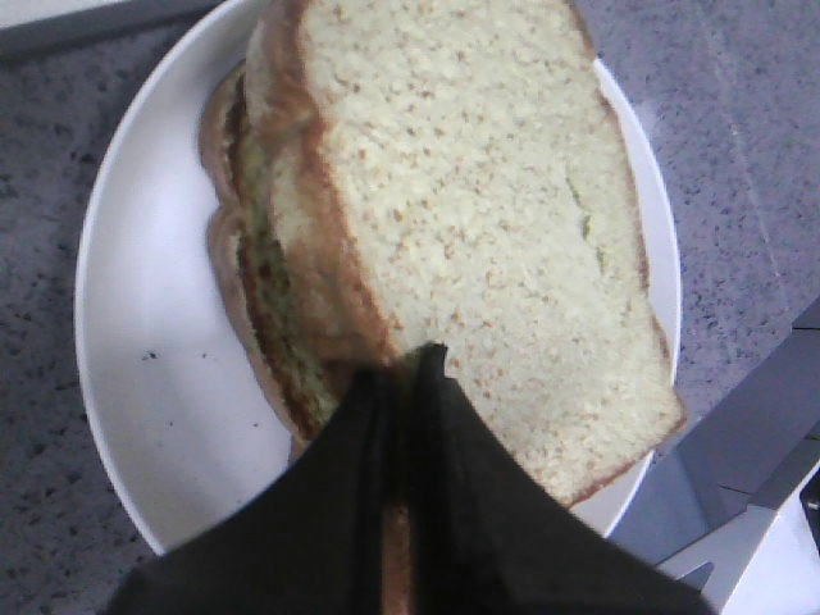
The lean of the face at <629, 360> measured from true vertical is 85 deg.
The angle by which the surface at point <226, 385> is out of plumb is 90 deg.
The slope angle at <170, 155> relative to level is 36 deg.
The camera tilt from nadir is 30 deg.
